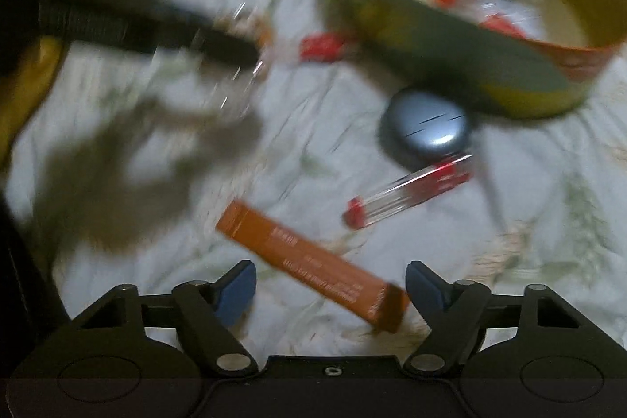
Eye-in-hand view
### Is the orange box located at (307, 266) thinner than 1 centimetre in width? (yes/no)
no

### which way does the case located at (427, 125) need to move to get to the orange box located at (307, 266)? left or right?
left

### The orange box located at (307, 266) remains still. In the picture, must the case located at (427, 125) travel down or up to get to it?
down

